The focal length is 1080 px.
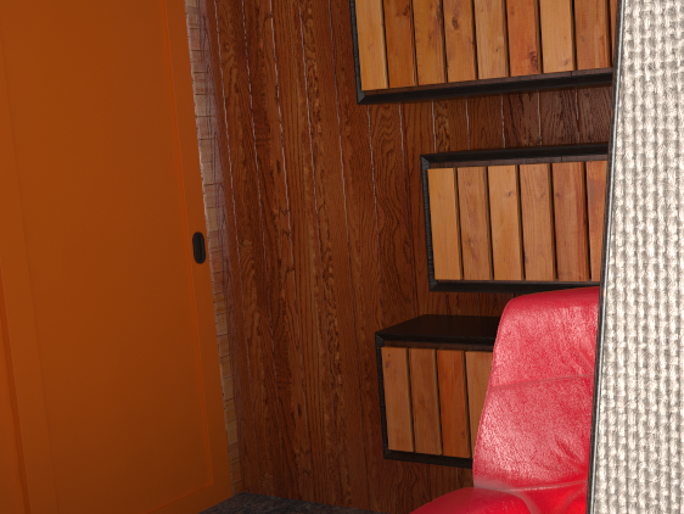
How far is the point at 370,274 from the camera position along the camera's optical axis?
354 centimetres

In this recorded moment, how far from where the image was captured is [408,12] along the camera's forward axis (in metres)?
2.97

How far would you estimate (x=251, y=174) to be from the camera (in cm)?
377

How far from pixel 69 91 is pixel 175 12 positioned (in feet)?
1.81

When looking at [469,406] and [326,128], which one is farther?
[326,128]

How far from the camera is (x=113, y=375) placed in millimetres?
3507

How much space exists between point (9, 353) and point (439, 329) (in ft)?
4.09

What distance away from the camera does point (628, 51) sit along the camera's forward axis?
0.30 meters

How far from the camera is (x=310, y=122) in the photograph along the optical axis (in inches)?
142

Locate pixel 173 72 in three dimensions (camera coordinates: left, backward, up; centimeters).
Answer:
(57, -371, 62)

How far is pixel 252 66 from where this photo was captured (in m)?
3.70

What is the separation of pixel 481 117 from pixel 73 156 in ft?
4.10

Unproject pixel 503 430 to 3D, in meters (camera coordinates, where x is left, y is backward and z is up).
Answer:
(-0.29, -1.91, -0.31)

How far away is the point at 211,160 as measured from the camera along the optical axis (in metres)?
3.86

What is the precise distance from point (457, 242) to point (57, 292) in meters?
1.23

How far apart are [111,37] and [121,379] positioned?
1.09m

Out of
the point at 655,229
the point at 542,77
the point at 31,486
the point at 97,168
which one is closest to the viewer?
the point at 655,229

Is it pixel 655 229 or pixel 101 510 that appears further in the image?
pixel 101 510

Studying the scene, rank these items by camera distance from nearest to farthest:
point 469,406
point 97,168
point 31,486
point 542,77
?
point 542,77 → point 469,406 → point 31,486 → point 97,168

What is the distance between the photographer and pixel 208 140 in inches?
152

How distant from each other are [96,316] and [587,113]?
1633 mm

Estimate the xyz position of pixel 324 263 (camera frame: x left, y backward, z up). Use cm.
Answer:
(6, -364, -2)
